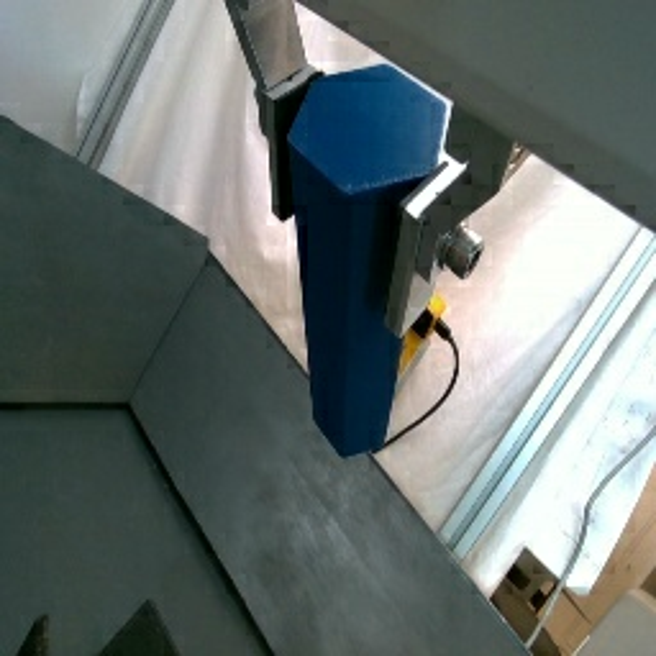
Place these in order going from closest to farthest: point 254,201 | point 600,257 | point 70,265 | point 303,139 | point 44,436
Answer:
1. point 303,139
2. point 44,436
3. point 70,265
4. point 600,257
5. point 254,201

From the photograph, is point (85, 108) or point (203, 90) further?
point (85, 108)

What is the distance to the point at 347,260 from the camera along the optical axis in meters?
0.121

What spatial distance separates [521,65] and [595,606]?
268.4 centimetres

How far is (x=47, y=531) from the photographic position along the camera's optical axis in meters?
0.328

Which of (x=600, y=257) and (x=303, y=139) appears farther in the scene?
(x=600, y=257)

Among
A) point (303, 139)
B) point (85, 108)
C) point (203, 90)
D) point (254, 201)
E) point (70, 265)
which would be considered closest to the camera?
point (303, 139)

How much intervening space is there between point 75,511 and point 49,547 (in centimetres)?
3.8

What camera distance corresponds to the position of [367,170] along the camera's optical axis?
11.3 centimetres

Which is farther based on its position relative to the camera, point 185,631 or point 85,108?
point 85,108

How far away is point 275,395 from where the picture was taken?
21.07 inches

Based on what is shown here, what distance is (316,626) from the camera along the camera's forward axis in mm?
409

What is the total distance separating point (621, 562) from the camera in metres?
2.281

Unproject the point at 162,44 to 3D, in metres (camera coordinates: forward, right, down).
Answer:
(0.885, -0.350, -0.478)

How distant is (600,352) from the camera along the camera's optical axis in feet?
1.590

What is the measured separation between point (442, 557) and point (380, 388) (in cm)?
36.5

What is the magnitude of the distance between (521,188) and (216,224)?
1.675 feet

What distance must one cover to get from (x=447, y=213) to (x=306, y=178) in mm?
43

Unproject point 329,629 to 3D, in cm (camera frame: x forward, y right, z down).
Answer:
(41.0, 0.9, 23.0)

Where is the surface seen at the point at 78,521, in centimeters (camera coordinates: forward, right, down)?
(35.4, -21.6, 12.7)

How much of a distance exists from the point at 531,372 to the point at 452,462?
14.1cm

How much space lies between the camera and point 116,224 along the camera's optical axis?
1.610ft

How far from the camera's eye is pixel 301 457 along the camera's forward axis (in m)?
0.498
